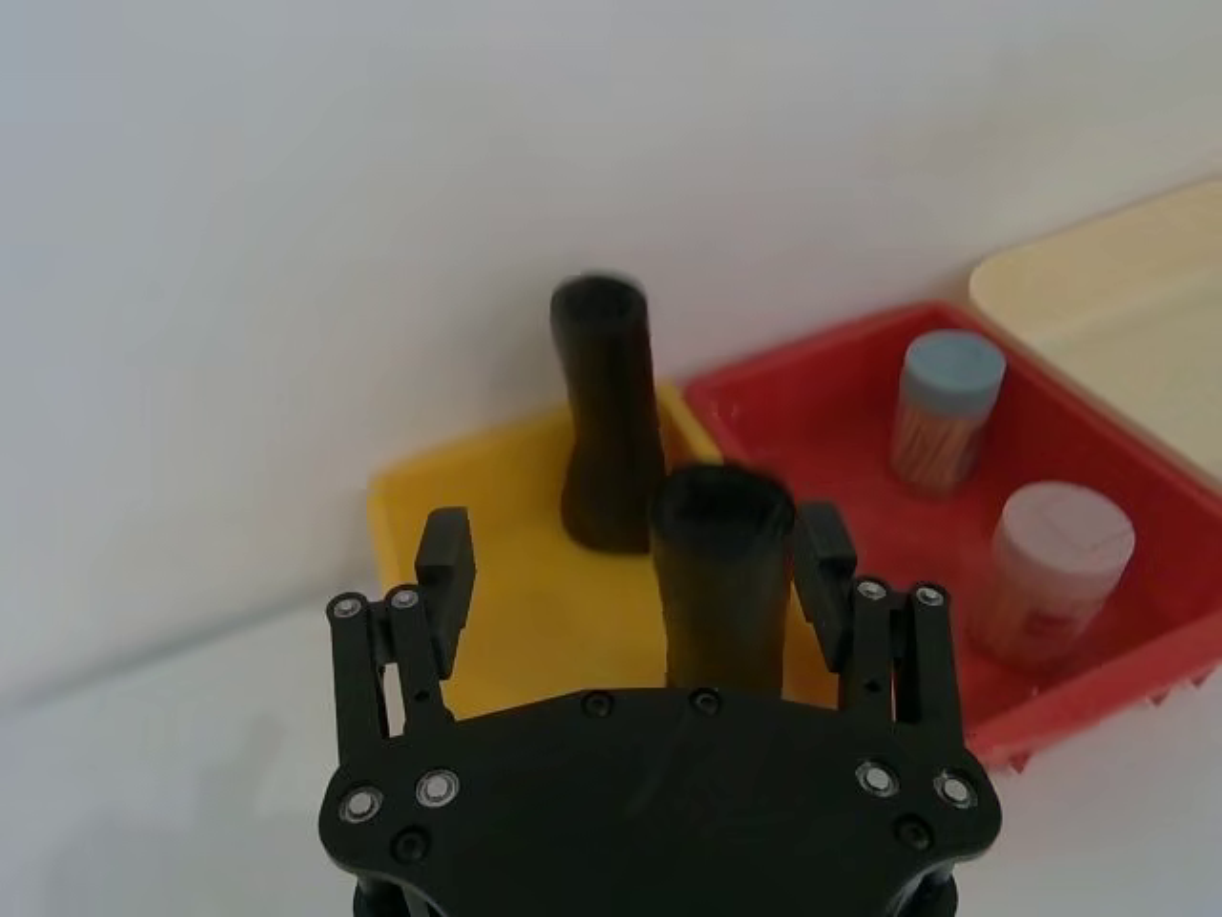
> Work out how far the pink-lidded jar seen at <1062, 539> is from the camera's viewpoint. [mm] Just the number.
313
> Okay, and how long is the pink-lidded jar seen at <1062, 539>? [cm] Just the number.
8.9
